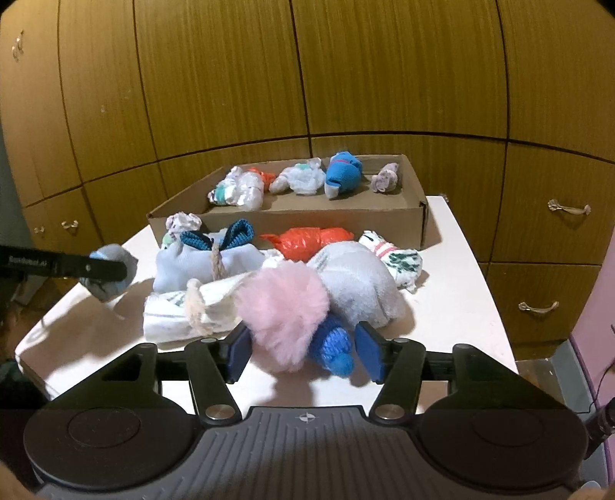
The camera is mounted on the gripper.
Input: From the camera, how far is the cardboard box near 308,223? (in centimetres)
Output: 27.4cm
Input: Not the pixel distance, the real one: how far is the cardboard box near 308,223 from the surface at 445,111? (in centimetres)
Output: 29.7cm
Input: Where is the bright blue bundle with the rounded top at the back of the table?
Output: It is in the shallow cardboard box, next to a whitish bundle.
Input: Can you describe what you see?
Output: A black gripper is in front of a white table holding a pile of colorful wrapped or bundled items and an open box with more of them, with wooden cabinets behind.
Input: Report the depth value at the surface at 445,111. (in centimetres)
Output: 36.8cm
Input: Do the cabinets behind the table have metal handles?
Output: Yes, they do.
